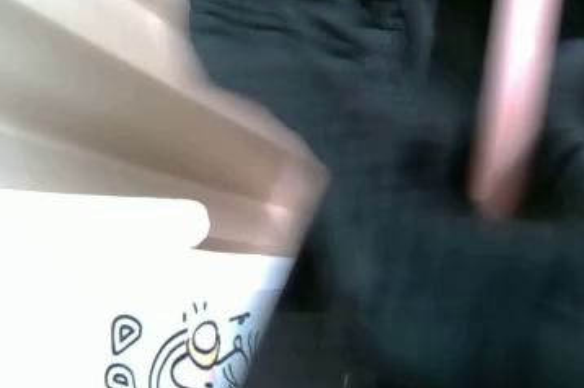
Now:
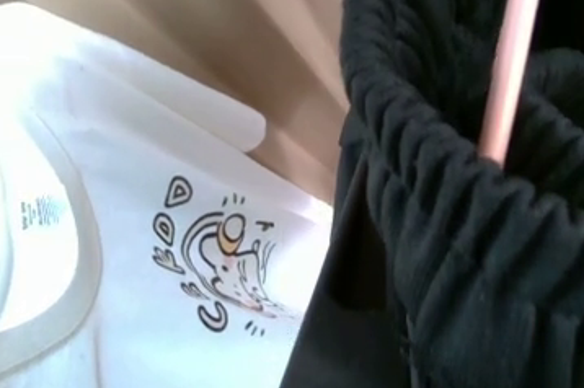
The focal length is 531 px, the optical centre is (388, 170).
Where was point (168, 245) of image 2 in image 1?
out of view
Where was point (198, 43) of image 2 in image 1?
[110, 142]
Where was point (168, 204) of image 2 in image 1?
[117, 351]
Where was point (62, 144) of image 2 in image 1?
out of view
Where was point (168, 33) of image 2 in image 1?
[72, 143]
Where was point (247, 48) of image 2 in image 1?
[166, 129]
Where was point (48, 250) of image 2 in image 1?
out of view
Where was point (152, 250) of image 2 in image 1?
out of view
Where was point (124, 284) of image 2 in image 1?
out of view
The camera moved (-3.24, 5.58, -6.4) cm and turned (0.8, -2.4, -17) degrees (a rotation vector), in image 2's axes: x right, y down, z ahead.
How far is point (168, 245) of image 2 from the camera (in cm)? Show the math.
Same point in image 1: out of view, so can't triangulate
Depth by eye ≈ 51.3 cm
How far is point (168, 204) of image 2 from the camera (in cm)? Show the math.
Same point in image 1: (117, 351)
Lens distortion: small
Without the rotation = (117, 351) rotated by (-0.8, 2.4, 17) degrees = (102, 273)
Shift in y = 273 - 204 = 69 px
Pixels from centre = 273 - 170 = 103 px
Depth = (focal length × move down - pixels from centre × move ahead) / shift = (531 × 5.58 - 103 × (-6.4)) / 69 = (2962.98 - (-659.2)) / 69 = 3622.18 / 69 = 52.5 cm
